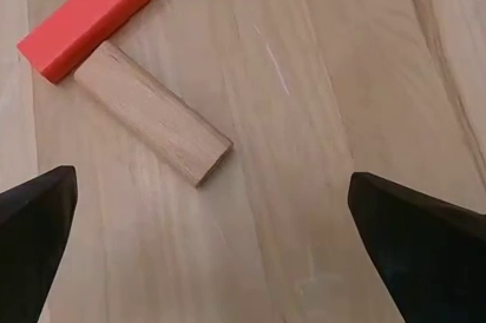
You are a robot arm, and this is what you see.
Question: If the items were numbered upward starting from the bottom of the picture, which of the red block located at (91, 13) or the tan block located at (151, 112) gets the larger number?
Answer: the red block

Question: If each object's y is its pixel distance from the top edge of the image, which is farther from zero, the tan block located at (151, 112) or the red block located at (91, 13)?
Answer: the tan block

